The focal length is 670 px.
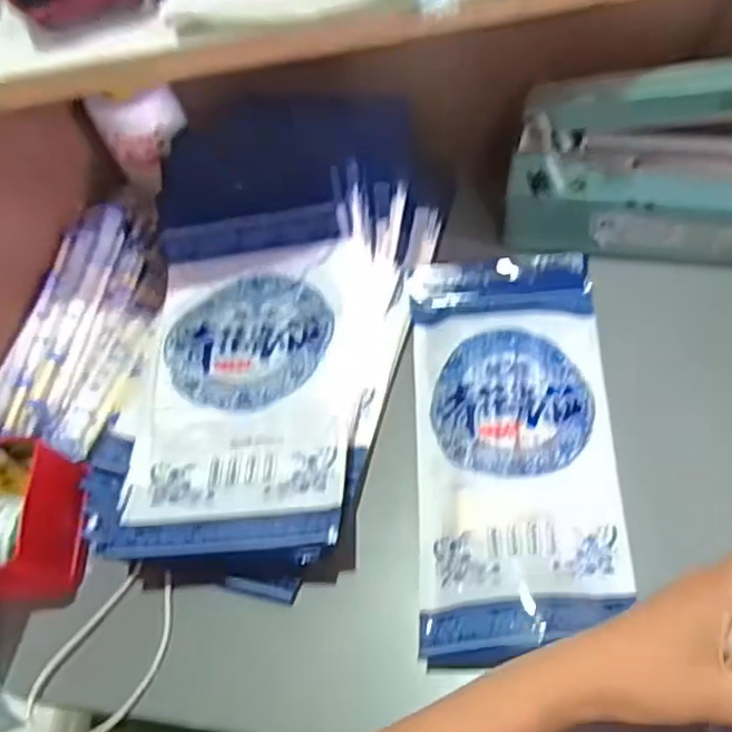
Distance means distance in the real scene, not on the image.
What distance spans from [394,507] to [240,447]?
122 mm

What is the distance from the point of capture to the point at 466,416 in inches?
18.65

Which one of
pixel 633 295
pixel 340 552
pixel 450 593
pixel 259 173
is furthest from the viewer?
pixel 259 173

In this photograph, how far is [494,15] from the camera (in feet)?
1.428

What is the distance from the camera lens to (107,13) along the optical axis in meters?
0.502

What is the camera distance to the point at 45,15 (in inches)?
19.40

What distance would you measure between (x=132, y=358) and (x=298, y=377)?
160 mm

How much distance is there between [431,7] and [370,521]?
329 millimetres

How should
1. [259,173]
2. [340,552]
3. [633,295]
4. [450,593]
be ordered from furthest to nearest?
[259,173] > [633,295] > [340,552] > [450,593]

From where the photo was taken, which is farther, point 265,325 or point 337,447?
point 265,325

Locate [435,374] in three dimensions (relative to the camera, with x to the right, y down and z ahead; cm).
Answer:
(5.8, 1.1, 51.2)

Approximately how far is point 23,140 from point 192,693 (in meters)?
0.429

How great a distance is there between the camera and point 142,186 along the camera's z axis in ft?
2.199

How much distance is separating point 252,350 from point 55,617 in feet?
0.783

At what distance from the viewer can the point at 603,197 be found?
521 mm

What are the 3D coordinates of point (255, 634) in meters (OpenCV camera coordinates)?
(-0.070, 0.185, 0.456)

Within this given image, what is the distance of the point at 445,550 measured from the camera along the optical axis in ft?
1.402

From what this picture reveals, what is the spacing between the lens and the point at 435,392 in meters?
0.502

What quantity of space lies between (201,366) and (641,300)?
358 millimetres

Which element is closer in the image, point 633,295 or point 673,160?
point 673,160

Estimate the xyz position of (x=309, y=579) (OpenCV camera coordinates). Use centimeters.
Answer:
(-3.5, 15.2, 46.4)

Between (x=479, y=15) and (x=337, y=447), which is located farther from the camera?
(x=337, y=447)

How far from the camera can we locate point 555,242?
0.549 m
